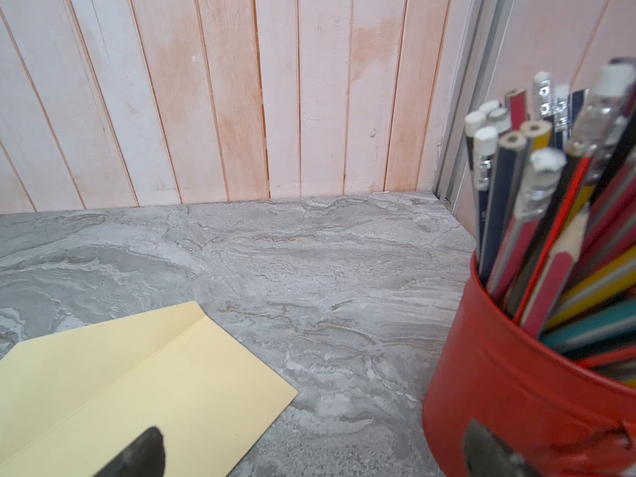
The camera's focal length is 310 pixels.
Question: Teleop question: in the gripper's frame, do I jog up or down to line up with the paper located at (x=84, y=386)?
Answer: down

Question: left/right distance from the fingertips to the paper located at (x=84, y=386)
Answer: left 17.1 cm

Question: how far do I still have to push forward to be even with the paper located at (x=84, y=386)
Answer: about 9.9 cm

